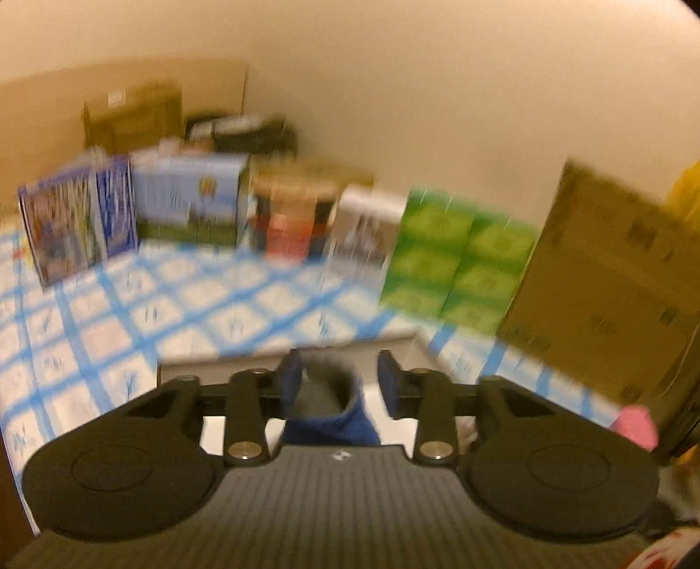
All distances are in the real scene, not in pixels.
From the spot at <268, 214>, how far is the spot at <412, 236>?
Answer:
12.7 in
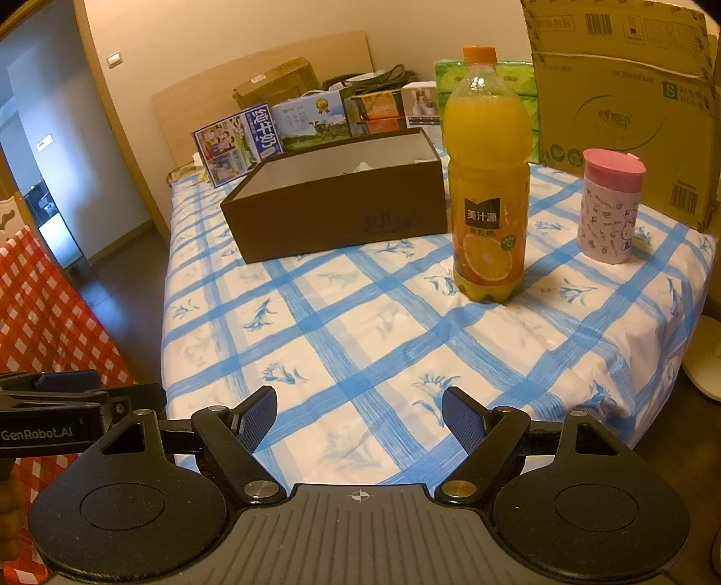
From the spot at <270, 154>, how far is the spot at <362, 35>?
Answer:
52.0 in
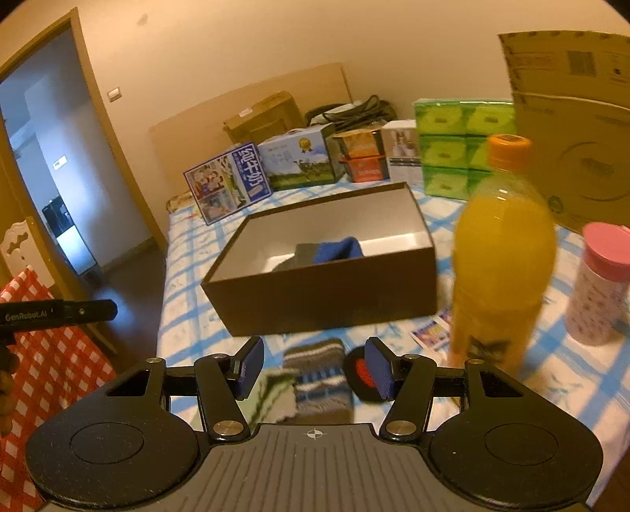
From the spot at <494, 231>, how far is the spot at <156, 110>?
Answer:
75.3 in
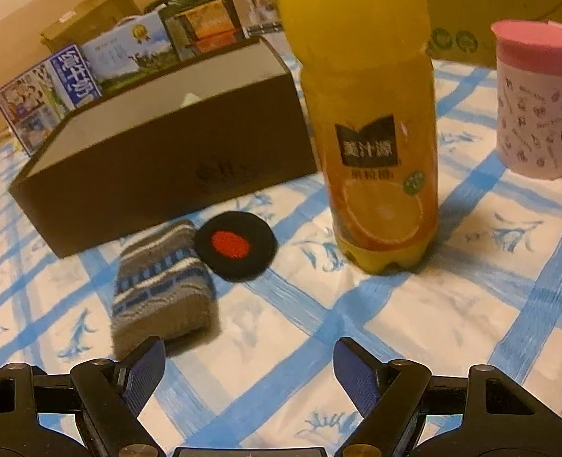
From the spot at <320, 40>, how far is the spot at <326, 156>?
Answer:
3.1 in
